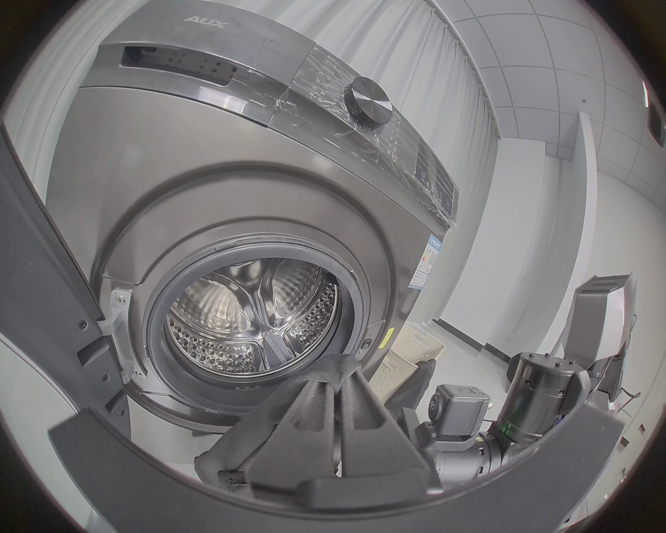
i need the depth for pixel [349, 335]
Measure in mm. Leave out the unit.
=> 318
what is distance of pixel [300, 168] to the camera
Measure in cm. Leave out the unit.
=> 16.0
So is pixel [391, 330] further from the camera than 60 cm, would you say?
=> no
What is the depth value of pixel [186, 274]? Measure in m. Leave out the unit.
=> 0.143
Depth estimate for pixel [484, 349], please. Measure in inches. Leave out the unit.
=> 70.4
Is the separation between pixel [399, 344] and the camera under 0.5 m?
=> no
